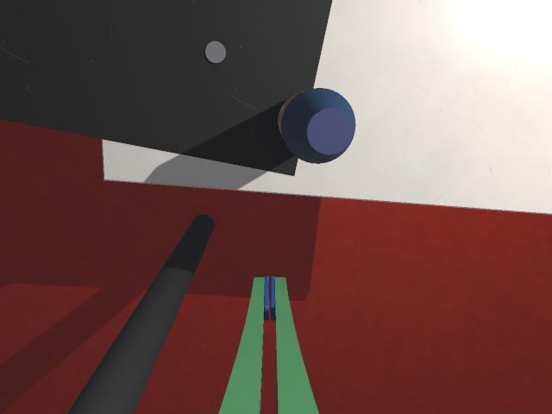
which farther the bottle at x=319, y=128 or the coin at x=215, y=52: the coin
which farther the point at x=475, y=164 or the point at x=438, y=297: the point at x=438, y=297
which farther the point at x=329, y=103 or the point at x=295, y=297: the point at x=295, y=297
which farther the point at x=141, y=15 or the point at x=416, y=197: the point at x=416, y=197
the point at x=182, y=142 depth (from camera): 15.7 in
